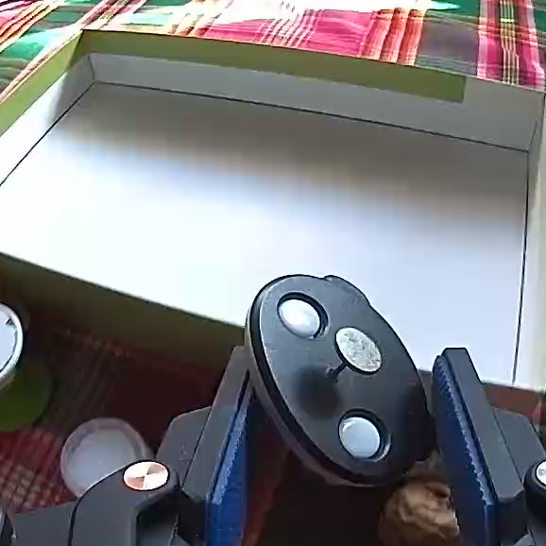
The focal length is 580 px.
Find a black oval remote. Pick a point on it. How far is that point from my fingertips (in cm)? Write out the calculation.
Where the fingertips would meet: at (349, 379), depth ≈ 12.9 cm
Black oval remote: at (334, 376), depth ≈ 11.0 cm
Ahead = object depth - fingertip depth = 11.0 - 12.9 = -1.9 cm
Right of the fingertips ≈ -0.3 cm
Down from the fingertips ≈ -0.6 cm
Straight-line distance = √(ahead² + right² + down²) = √((-1.9)² + (-0.3)² + (-0.6)²) = 2.0 cm
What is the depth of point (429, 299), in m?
0.208
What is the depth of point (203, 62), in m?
0.277
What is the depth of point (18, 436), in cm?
16.4
